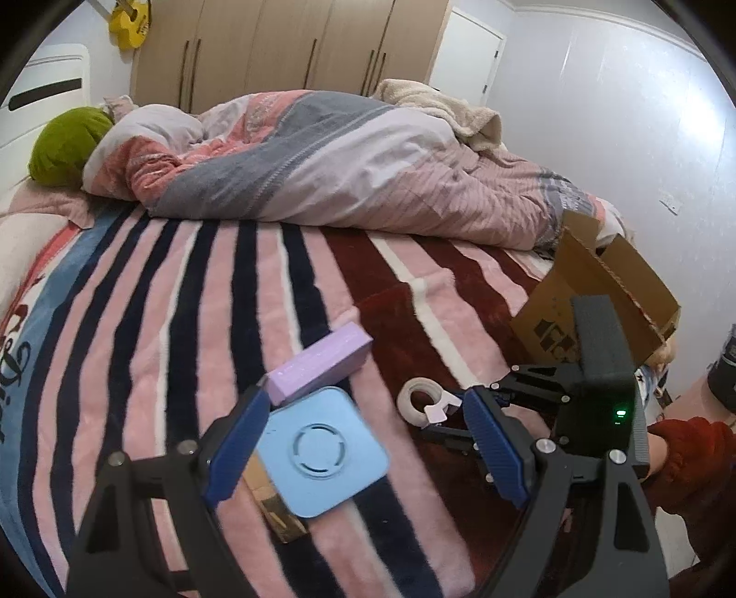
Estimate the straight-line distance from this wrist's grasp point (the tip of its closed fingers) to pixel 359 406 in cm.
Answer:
11.1

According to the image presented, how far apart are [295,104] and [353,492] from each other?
26.42 inches

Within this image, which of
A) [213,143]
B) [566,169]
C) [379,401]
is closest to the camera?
[379,401]

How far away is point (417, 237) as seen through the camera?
473 mm

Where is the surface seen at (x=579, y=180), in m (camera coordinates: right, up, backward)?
(1.668, 1.026, -1.568)

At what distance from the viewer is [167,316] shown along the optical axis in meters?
0.25

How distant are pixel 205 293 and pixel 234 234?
141mm

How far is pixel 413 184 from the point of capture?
1.375 ft

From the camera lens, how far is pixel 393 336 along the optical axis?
29.4cm

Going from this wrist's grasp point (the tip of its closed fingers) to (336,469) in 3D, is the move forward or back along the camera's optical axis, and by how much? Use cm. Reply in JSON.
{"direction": "forward", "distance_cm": 3.5}

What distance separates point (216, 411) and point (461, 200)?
471mm

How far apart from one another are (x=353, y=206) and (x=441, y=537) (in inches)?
16.70

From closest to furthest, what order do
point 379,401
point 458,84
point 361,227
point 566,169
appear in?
1. point 379,401
2. point 361,227
3. point 566,169
4. point 458,84

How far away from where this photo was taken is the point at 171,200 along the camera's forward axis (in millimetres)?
365

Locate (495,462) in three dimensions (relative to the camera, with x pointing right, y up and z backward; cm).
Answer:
(4.4, -5.2, -7.9)

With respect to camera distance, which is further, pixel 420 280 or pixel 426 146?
pixel 426 146

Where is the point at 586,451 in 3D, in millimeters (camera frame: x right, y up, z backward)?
(127, -81, -111)

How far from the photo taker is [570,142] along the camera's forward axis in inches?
60.24

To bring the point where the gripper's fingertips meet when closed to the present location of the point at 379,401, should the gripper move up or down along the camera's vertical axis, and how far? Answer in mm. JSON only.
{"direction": "down", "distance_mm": 44}

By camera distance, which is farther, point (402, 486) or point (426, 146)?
point (426, 146)

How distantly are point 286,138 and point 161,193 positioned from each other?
242 mm

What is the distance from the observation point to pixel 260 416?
0.10 metres

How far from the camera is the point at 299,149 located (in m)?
0.40

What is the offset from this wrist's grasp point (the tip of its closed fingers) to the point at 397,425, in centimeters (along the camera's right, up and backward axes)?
(2.6, -6.2, -9.4)

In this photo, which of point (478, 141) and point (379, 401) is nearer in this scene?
point (379, 401)

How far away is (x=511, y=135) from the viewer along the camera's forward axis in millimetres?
2070

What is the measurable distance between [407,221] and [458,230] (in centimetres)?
10.1
